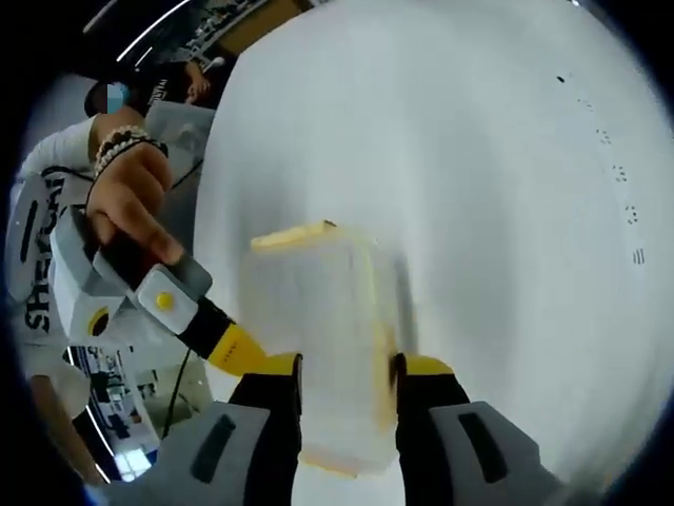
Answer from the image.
How far is the table at x=495, y=211 from me, looking through this camera (cm)?

Maybe 14.1 cm.

Distance of the surface at x=494, y=337 from the lens (cm)?

Close to 13.4 cm.

Identify the one closer to the camera: the surface at x=268, y=374 or the surface at x=452, y=162.

The surface at x=268, y=374 is closest.

Between the surface at x=268, y=374 and the table at x=495, y=211, how far is it (cm)?

Close to 18.1 cm.

From this vantage point, how far off is the surface at x=217, y=294 (cm)?

Depth: 27.5 cm.

Range to the surface at x=535, y=237 (cm)?

Close to 12.5 cm.

